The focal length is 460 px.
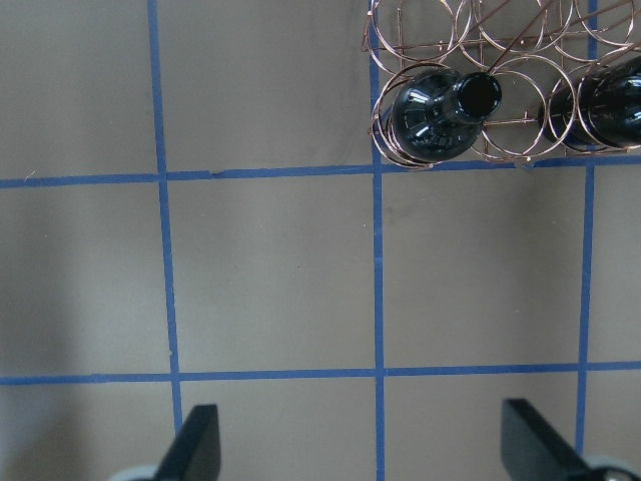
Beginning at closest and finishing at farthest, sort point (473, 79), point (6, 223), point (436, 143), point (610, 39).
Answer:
point (473, 79) < point (436, 143) < point (610, 39) < point (6, 223)

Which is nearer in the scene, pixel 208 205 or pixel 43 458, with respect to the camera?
pixel 208 205

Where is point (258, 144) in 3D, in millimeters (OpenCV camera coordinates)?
(-76, -105, 523)

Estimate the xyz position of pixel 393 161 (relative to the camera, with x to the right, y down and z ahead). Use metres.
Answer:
(0.075, -0.085, 0.524)

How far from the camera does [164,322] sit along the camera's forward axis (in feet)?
1.803

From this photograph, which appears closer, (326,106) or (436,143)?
(436,143)

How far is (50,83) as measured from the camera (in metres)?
0.520

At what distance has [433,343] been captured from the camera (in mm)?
546

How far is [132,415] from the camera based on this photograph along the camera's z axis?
1.852 ft

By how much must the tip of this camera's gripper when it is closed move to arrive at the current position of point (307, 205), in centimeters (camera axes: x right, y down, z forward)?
(-3.2, -9.6, 37.1)

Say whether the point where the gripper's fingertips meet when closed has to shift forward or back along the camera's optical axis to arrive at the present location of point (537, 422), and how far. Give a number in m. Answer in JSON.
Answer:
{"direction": "back", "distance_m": 0.032}

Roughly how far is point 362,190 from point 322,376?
0.225 m

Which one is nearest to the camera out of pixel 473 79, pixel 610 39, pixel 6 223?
pixel 473 79

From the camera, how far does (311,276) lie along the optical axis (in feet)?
1.771

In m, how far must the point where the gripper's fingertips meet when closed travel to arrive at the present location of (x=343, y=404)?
0.422

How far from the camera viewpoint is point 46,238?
1.775 feet

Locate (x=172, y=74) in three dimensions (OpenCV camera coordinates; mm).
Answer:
(-171, -181, 516)

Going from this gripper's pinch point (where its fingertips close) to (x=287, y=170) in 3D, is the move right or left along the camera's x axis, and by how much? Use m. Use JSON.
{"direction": "left", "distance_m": 0.055}

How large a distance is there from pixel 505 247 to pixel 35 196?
21.49 inches

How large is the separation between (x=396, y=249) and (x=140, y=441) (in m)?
0.391

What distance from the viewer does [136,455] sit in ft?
1.872

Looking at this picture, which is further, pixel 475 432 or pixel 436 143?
pixel 475 432

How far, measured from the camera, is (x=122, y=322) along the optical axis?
0.551 m

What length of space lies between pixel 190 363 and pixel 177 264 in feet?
0.397

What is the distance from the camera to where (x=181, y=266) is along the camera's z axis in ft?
1.776

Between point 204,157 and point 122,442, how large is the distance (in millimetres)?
364

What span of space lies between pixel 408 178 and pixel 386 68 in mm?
121
